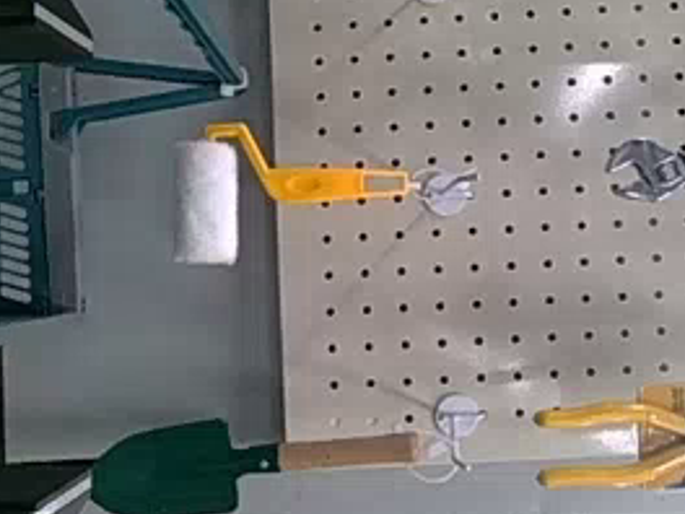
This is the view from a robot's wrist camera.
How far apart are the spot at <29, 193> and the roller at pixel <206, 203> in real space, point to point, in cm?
Roughly 10.6cm.
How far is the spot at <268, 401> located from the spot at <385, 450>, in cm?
Roughly 15.8cm.
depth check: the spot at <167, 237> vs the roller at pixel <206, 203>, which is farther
The spot at <167, 237>.
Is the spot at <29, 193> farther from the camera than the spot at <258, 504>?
No.
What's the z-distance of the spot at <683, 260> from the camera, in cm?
Roughly 43.0cm.
